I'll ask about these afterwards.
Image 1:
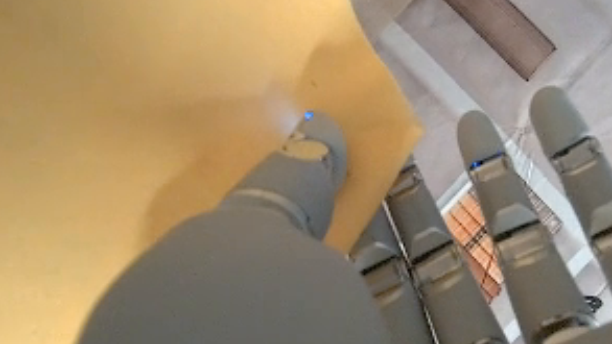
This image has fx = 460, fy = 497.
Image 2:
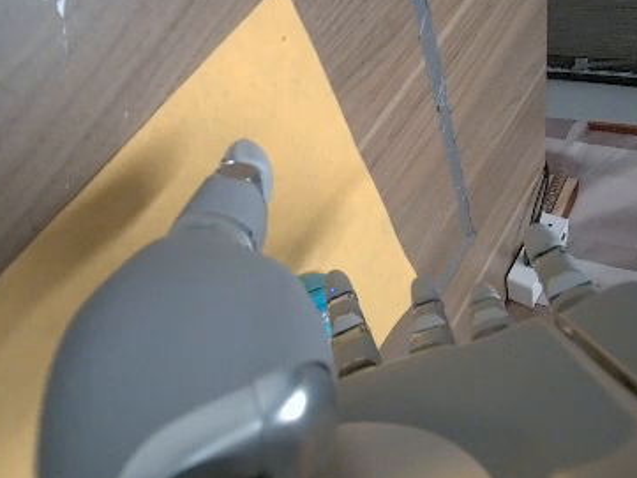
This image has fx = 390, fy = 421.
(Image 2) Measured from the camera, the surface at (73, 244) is 17.8cm away.
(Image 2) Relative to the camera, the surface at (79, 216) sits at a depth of 17.7cm.
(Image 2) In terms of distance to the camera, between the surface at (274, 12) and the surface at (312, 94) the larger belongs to the surface at (312, 94).
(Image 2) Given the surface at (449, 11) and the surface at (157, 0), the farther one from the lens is the surface at (449, 11).
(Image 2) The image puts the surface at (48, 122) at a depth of 16.1cm.
